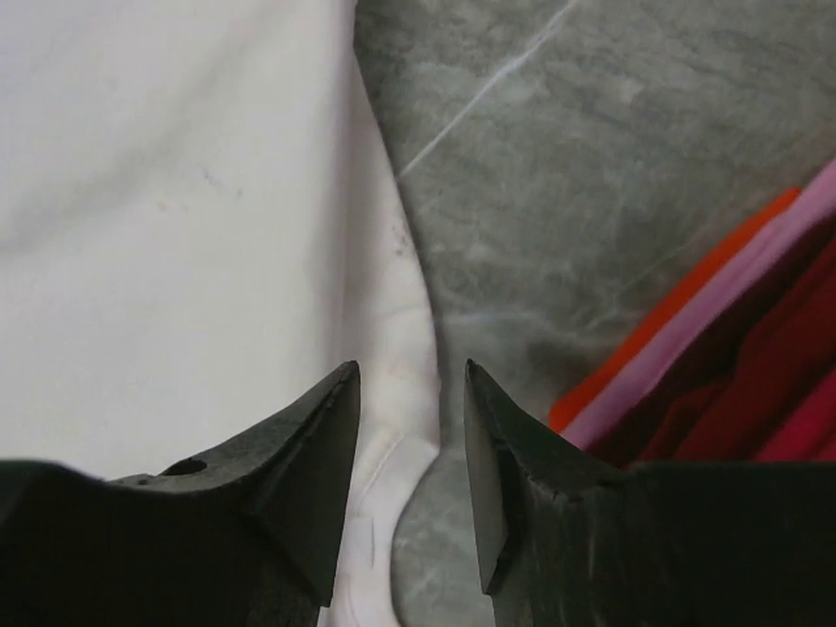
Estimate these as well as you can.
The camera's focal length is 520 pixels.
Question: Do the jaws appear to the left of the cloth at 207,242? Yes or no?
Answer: No

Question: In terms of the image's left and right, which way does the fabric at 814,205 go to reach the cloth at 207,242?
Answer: Left

